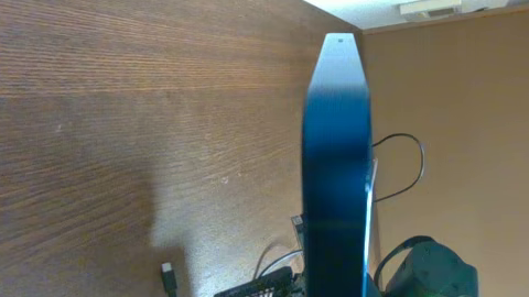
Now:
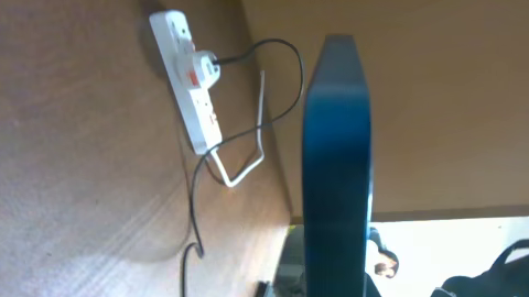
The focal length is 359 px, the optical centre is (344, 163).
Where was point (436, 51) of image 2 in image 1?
out of view
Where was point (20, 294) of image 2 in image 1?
[219, 291]
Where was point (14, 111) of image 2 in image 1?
[241, 167]
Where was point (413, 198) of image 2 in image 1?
out of view
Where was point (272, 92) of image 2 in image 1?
[382, 178]
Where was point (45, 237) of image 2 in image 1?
[237, 255]
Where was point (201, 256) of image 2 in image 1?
out of view
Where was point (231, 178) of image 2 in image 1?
hidden
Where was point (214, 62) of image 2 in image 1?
hidden
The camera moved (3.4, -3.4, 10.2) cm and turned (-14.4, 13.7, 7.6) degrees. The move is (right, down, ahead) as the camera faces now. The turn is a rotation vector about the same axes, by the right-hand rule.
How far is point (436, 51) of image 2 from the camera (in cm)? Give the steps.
Same point in image 1: out of view, so can't triangulate
Estimated depth ≈ 83.3 cm
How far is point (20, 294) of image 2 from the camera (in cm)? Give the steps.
Same point in image 1: (219, 291)
Lens distortion: small
Without the rotation = (219, 291) rotated by (14.4, -13.7, -7.6) degrees = (138, 226)
Parallax in x = 138 - 20 = 118 px
Pixels from centre = 138 - 344 = -206 px
Depth = (focal length × move right - pixels from centre × move ahead) / parallax = (359 × 3.4 - (-206) × 10.2) / 118 = (1220.6 - (-2101.2)) / 118 = 3321.8 / 118 = 28.2 cm
